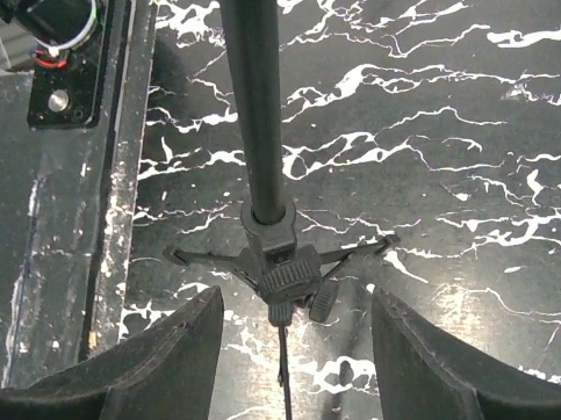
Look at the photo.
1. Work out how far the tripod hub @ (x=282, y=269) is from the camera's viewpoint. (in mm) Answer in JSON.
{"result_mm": 149}
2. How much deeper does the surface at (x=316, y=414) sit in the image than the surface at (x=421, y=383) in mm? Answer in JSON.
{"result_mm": 224}
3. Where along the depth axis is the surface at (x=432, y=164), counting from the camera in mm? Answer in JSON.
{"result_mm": 326}
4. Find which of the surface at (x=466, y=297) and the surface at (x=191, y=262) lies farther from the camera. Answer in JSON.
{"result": "surface at (x=191, y=262)"}
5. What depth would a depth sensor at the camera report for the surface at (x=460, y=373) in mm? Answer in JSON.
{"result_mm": 76}
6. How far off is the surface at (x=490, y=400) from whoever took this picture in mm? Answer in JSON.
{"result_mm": 56}
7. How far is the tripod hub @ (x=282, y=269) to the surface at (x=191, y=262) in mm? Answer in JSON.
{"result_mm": 221}
